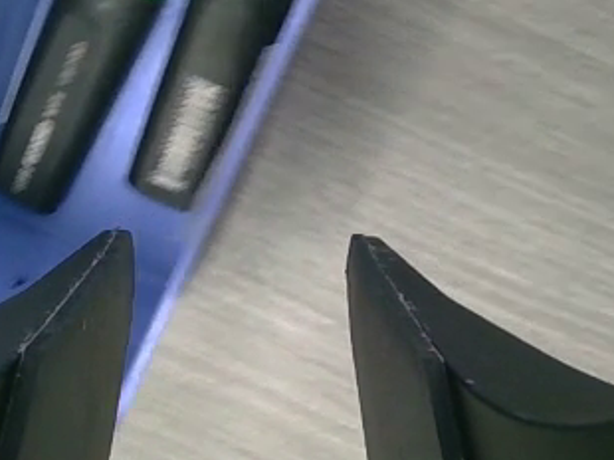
whats closer to the camera the green highlighter at (100, 26) or the spot at (236, 199)
The green highlighter at (100, 26)

Guess how far the purple highlighter at (238, 6) is from the lens. No need to be exact.
0.19 m

Tell me how far into the scene the spot at (212, 129) sits, measured from the camera. No need to be exact.
0.21 m

From the camera, how far is the spot at (242, 24)? No need to be exact.
0.19 m

Where along the depth axis is the spot at (563, 22), counting from the camera? No need to be exact.
0.21 m

